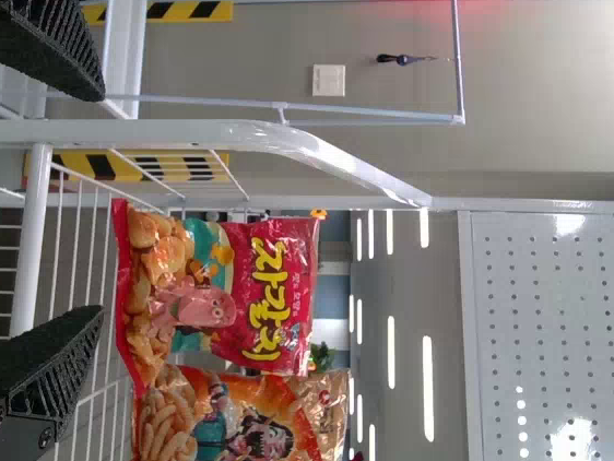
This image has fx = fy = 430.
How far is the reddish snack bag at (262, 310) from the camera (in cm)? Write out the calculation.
Real size: about 15.0 cm
Edges: (258, 368), (271, 219)
Apparent size = sqrt((271 - 258)^2 + (368 - 219)^2) = 150 px
Distance from the camera = focal length * real size / apparent size = 430 * 15.0 / 150 = 43.0 cm
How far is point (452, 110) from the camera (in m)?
1.513
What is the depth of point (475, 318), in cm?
46.7
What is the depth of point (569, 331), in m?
0.460
